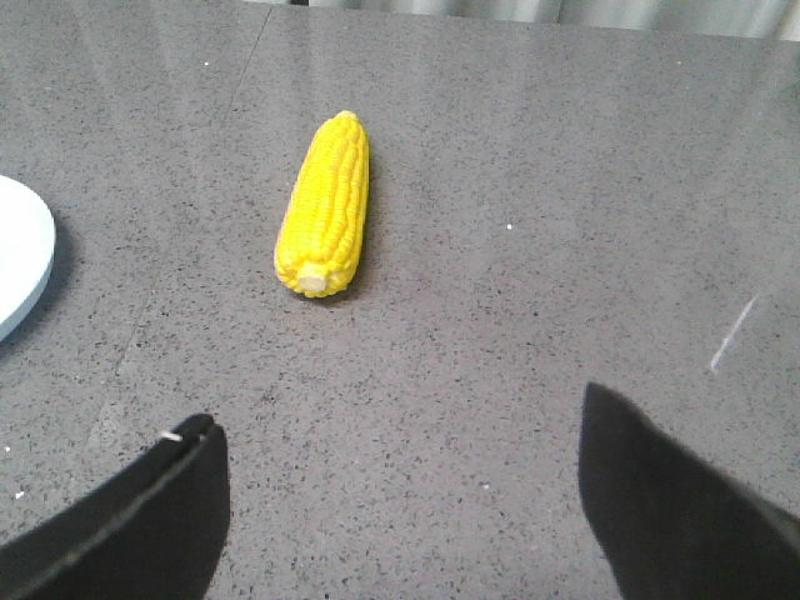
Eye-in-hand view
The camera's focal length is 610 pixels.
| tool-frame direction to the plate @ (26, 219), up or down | down |
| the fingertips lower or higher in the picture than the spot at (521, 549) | higher |
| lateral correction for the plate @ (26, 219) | left |
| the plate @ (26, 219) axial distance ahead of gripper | 28.7 centimetres |
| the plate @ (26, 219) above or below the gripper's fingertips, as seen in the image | above |
